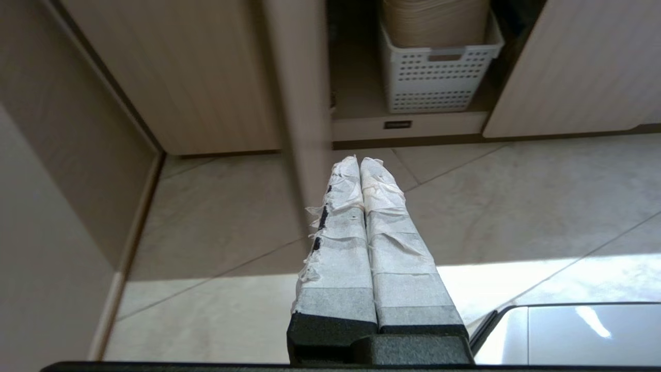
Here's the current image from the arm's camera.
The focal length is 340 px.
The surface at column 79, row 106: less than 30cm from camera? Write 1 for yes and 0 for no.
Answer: 0
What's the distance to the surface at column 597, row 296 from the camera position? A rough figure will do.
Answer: 70cm
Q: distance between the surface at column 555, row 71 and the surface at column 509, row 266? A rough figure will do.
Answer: 44cm
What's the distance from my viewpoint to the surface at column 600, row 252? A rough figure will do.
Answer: 75cm
